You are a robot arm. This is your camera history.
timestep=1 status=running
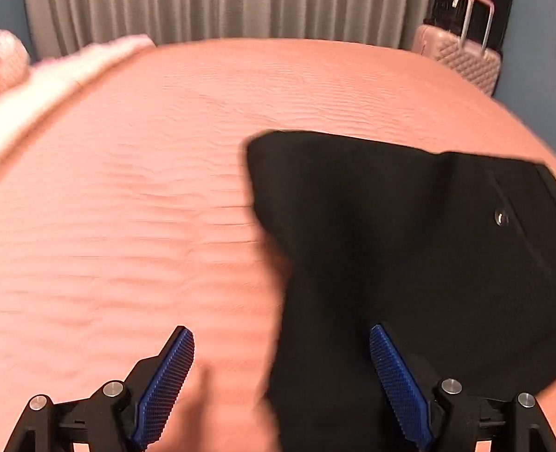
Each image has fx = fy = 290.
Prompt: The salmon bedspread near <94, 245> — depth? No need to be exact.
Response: 19 cm

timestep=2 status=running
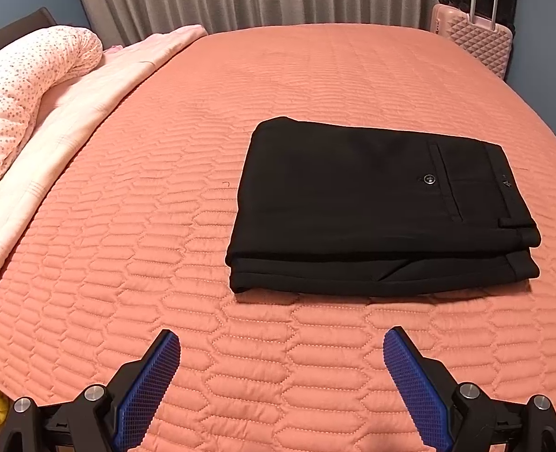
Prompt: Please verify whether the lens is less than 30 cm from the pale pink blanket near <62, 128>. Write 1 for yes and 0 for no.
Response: 0

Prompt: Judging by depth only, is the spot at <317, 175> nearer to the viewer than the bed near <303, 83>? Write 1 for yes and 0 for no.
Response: 1

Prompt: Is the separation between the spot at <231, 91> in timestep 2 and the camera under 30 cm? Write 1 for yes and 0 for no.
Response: 0

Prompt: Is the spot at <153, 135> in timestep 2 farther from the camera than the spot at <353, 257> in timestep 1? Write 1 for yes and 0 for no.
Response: 1

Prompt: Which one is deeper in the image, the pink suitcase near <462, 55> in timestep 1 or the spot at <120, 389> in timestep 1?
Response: the pink suitcase near <462, 55> in timestep 1

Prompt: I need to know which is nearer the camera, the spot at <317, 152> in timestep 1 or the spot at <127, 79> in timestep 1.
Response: the spot at <317, 152> in timestep 1

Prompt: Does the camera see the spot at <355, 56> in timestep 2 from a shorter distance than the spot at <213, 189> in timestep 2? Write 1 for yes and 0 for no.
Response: 0

